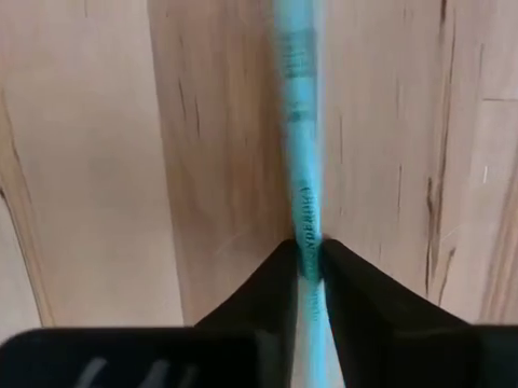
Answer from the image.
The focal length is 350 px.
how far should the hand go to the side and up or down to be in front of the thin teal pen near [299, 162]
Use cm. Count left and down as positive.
0.5, -2.9

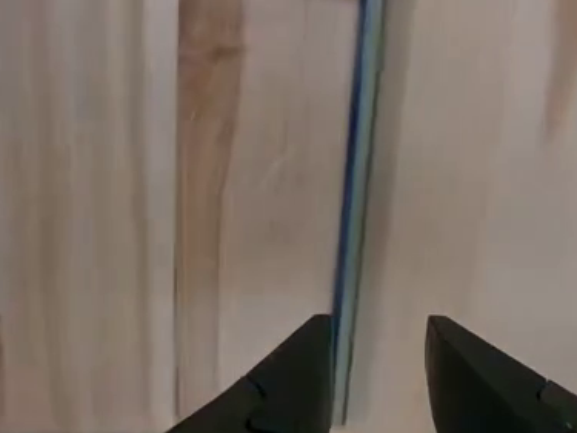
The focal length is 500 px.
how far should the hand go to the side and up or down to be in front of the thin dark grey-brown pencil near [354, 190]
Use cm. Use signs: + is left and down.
0.7, -2.3

